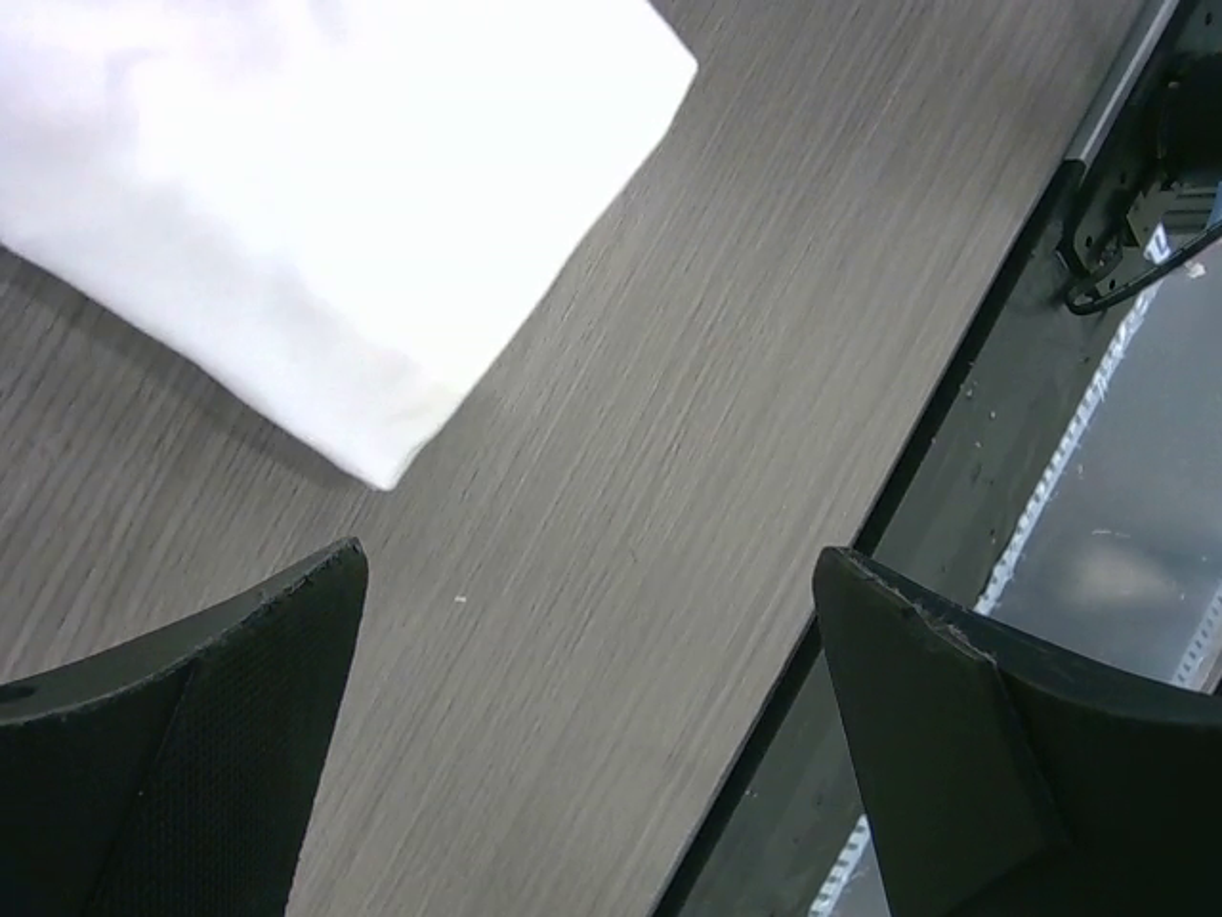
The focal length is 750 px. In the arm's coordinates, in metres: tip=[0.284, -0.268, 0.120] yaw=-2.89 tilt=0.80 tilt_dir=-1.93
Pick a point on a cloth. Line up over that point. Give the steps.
Cloth: at (329, 195)
Going straight down, the gripper lands at: (428, 449)
Offset right in the picture: about -0.029 m
Offset up in the picture: about 0.072 m
Picture right, in the arm's axes = (cos(yaw), sin(yaw)) = (cos(-2.89), sin(-2.89)) = (-0.969, -0.249)
Picture up, in the arm's axes = (-sin(yaw), cos(yaw)) = (0.249, -0.969)
Move = offset right * picture right + offset up * picture up = -0.029 * (-0.969, -0.249) + 0.072 * (0.249, -0.969) = (0.046, -0.063) m
Goal = tip + move = (0.284, -0.268) + (0.046, -0.063) = (0.330, -0.331) m
Length of the move = sqrt(0.046^2 + (-0.063)^2) = 0.078 m
Lined up before the move (within 0.02 m)? 0.078 >= 0.02, so no
